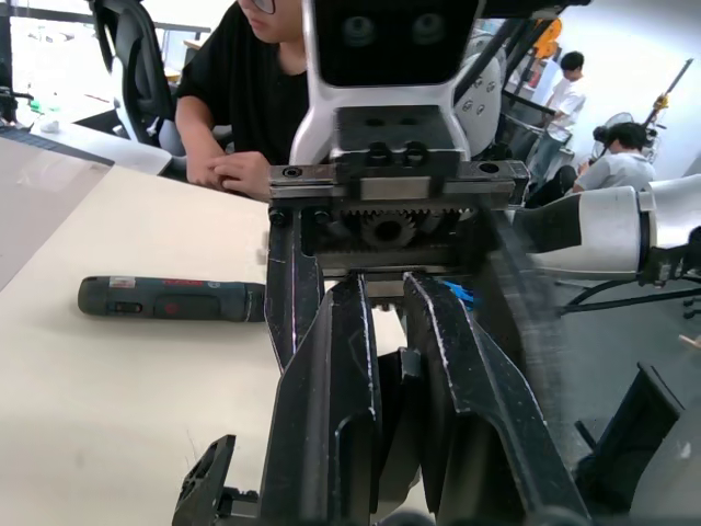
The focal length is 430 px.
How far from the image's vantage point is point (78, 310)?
36.0cm

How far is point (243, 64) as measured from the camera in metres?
0.90

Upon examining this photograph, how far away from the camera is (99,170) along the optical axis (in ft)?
1.92

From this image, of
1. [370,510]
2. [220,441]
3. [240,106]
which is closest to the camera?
[370,510]

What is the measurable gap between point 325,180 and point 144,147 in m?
1.01

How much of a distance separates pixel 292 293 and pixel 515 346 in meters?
0.06

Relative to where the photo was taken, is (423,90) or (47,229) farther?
(47,229)

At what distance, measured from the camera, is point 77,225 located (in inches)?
18.18

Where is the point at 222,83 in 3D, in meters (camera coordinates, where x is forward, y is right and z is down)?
(0.920, -0.272, -0.381)

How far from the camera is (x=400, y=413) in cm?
6.8

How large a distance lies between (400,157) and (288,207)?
3.5 centimetres

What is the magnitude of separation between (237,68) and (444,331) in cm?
95.7

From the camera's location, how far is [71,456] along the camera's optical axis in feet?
0.86

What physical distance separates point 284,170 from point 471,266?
6.5 centimetres

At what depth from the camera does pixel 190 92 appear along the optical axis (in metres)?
0.93

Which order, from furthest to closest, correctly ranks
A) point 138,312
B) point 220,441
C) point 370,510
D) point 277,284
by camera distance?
point 138,312
point 220,441
point 277,284
point 370,510

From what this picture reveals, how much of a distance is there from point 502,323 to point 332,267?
55 mm

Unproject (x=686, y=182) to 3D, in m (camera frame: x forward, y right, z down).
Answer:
(0.275, 0.218, -0.051)

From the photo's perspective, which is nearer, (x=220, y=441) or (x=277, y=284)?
(x=277, y=284)

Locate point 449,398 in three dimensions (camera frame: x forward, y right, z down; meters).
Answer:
(0.060, 0.014, 0.019)

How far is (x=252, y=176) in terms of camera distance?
0.80 m

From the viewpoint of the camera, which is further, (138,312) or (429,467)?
(138,312)

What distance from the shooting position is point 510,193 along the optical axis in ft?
0.39
